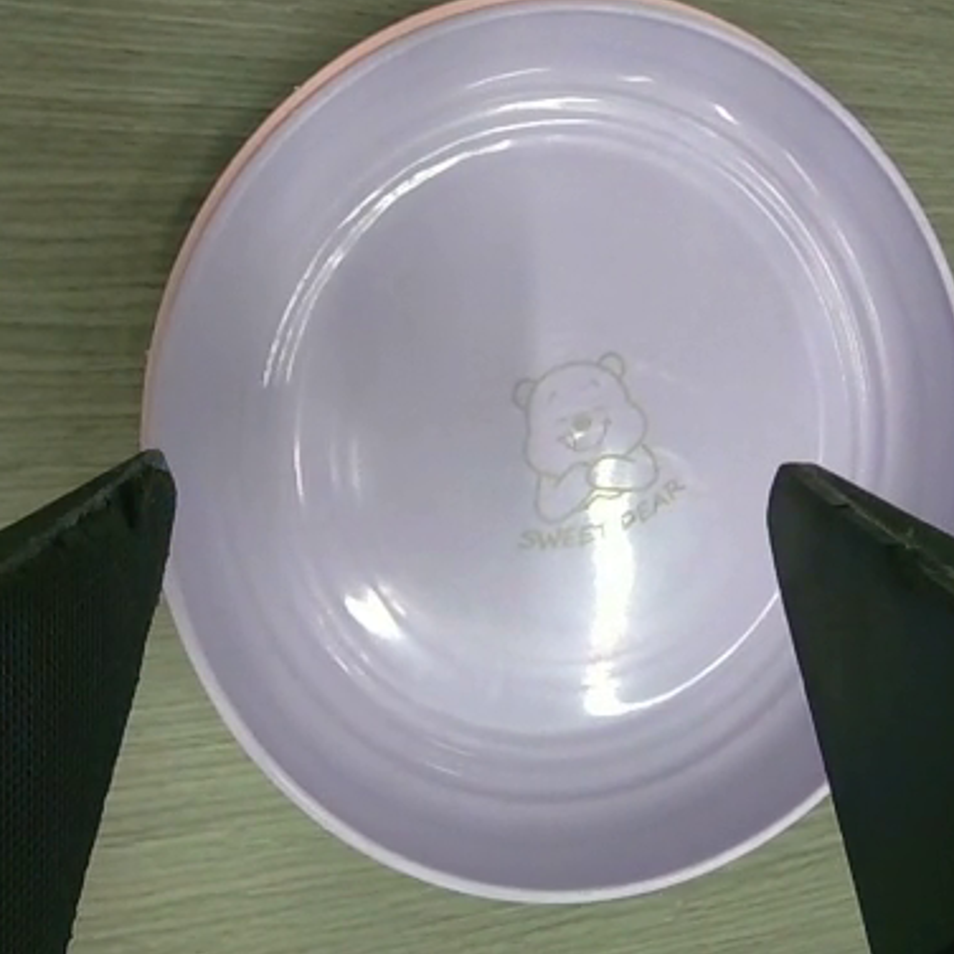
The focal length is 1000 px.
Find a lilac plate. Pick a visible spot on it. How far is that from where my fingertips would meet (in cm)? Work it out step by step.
Where the fingertips would meet: at (479, 478), depth: about 14.9 cm
Lilac plate: at (559, 267), depth: about 24.2 cm
Ahead = object depth - fingertip depth = 24.2 - 14.9 = 9.3 cm
Right of the fingertips: about 1.7 cm
Down from the fingertips: about -4.0 cm
Straight-line distance = sqrt(ahead^2 + right^2 + down^2) = sqrt(9.3^2 + 1.7^2 + (-4.0)^2) = 10.3 cm
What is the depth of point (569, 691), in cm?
24.9
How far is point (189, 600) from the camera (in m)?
0.198
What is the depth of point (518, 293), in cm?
23.9
